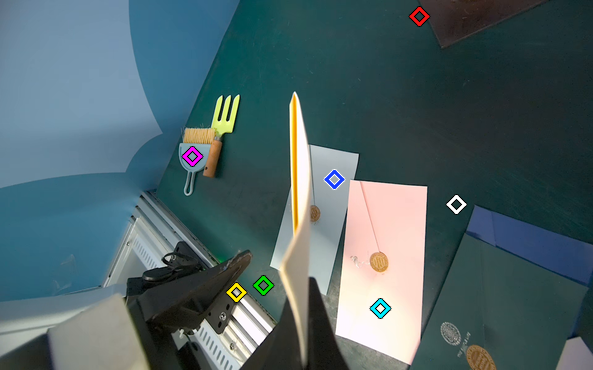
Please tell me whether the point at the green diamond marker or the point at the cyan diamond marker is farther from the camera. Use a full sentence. Of the point at the green diamond marker and the point at the cyan diamond marker, the more distant from the viewpoint is the point at the green diamond marker.
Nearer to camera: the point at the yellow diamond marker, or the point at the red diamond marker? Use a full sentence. The nearer to the camera, of the point at the yellow diamond marker and the point at the red diamond marker, is the point at the red diamond marker.
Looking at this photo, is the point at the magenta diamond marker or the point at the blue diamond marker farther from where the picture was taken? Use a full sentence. Between the point at the blue diamond marker and the point at the magenta diamond marker, the one that lies farther from the camera is the point at the magenta diamond marker.
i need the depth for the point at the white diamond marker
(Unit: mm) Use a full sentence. In this image, the depth of the point at the white diamond marker is roughly 283 mm.
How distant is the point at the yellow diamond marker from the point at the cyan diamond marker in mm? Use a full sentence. The direct distance between the point at the cyan diamond marker and the point at the yellow diamond marker works out to 262 mm.
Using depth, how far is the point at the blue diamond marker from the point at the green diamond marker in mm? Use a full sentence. The 3D distance between the point at the blue diamond marker and the point at the green diamond marker comes to 223 mm.
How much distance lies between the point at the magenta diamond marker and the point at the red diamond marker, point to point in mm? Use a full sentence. The estimated distance from the point at the red diamond marker to the point at the magenta diamond marker is 535 mm.
